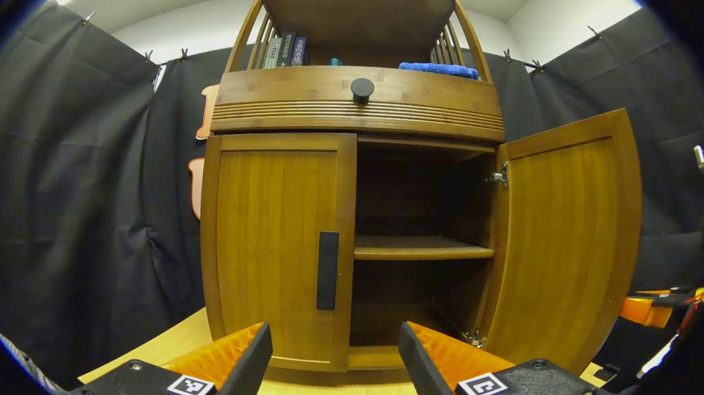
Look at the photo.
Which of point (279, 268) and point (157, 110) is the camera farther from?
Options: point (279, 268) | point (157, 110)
point (157, 110)
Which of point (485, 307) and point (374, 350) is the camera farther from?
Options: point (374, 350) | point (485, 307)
point (374, 350)
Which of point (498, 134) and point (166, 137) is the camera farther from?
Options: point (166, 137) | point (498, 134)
point (166, 137)
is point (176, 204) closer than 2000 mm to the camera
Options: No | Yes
Yes
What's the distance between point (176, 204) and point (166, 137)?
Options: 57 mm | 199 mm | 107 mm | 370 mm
370 mm
